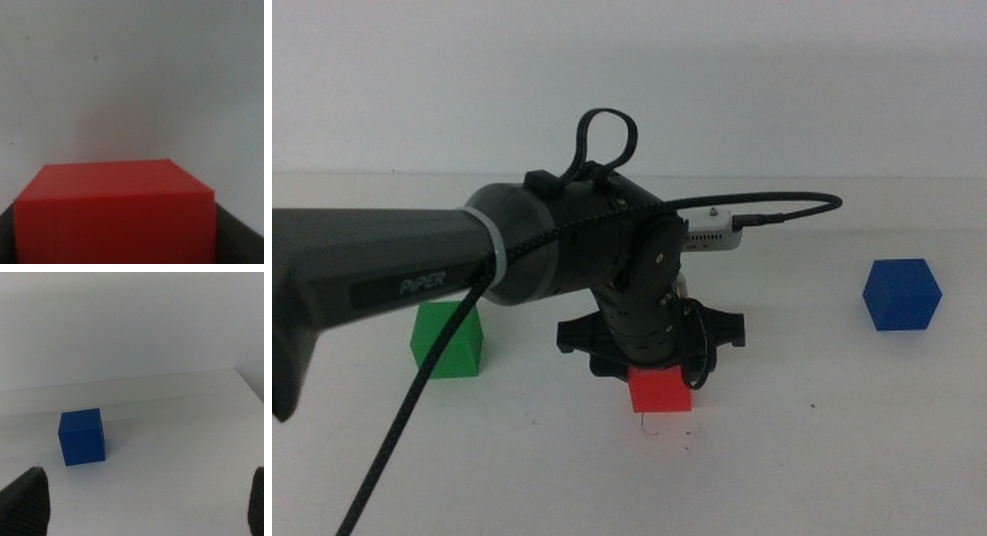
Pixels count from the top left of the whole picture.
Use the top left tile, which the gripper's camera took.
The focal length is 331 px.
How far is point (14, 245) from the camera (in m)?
0.089
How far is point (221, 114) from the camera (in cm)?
14.7
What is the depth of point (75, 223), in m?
0.093
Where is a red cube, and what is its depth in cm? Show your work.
Position in the image: (114, 213)
Edges: (14, 212), (215, 212)
Span in pixels = 215 - 14 = 201 px
True span ≈ 5.7 cm
Distance = focal length × true span / span in pixels = 331 × 5.7 / 201 = 9.4 cm
